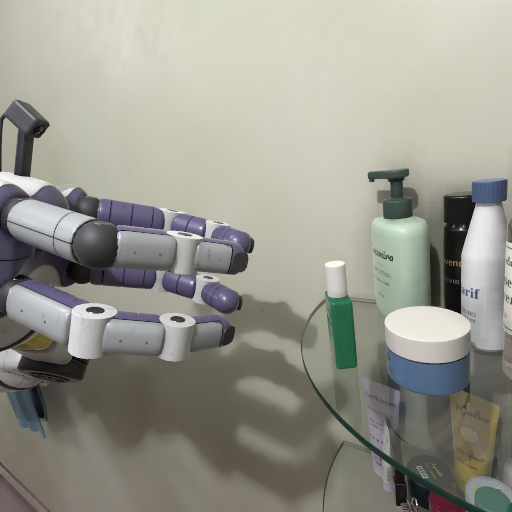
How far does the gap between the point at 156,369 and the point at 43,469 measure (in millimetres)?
1345

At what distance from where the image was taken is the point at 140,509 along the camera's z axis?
1123mm

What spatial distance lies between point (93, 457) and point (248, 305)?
103.4 centimetres

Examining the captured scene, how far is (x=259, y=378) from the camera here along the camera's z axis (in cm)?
63.0

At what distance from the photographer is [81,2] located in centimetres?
61.6

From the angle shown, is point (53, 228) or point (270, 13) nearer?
point (53, 228)

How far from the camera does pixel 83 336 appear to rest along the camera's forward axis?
0.229m

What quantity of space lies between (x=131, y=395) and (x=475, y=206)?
90.2cm

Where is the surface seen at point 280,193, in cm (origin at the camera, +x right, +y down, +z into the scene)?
(3.4, -8.6, 49.7)

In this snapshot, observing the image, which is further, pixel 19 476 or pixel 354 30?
pixel 19 476

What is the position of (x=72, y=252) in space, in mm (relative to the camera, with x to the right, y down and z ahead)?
(-113, -2, 222)

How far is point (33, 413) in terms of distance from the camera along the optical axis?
119.3cm

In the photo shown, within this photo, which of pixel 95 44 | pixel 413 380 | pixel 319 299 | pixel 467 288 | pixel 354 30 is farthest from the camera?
pixel 95 44

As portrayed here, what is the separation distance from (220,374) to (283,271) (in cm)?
28.0

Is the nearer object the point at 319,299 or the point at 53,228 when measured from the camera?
the point at 53,228

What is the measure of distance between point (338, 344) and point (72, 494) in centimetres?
172.5

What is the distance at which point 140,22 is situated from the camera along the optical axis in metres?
0.553

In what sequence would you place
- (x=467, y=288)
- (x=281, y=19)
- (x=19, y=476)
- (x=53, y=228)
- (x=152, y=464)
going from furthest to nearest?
(x=19, y=476) → (x=152, y=464) → (x=281, y=19) → (x=467, y=288) → (x=53, y=228)

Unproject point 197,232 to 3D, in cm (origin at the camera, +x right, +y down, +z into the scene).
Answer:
(-5.9, -2.4, 36.1)

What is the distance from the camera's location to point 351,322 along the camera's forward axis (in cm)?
31.1

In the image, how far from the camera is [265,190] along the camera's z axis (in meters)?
0.509

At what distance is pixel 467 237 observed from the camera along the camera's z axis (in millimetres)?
313

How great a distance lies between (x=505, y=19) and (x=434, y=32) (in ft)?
0.185
